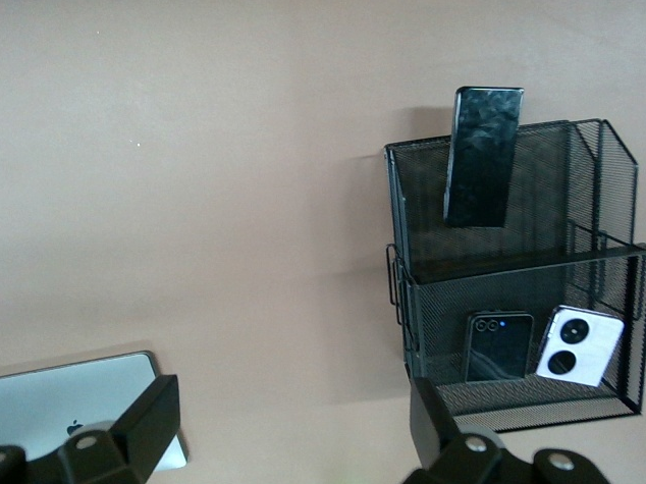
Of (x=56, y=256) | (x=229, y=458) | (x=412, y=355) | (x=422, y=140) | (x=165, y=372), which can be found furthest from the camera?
(x=229, y=458)

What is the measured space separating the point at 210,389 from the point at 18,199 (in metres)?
0.380

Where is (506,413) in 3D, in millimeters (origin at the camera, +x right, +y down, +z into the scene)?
(214, 200, 454)

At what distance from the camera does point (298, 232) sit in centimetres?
54.4

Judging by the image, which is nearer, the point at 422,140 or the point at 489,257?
the point at 422,140

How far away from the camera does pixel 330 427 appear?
0.628m

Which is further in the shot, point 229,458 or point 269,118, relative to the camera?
point 229,458

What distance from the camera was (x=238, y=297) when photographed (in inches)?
22.36

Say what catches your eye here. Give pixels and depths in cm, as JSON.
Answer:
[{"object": "lilac phone", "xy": [576, 346], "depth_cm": 44.2}, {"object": "small black phone", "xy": [498, 346], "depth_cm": 45.8}]

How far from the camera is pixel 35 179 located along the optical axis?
522mm

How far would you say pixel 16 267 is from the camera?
1.813ft

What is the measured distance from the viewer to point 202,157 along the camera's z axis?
516 millimetres

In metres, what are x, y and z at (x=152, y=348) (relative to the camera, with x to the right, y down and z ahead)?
(-0.256, 0.161, 0.589)

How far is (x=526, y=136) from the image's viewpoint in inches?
19.99

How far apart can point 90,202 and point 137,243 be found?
0.080 m

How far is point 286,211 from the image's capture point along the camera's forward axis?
536 mm

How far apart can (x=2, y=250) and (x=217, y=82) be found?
384mm

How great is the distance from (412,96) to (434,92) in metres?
0.029
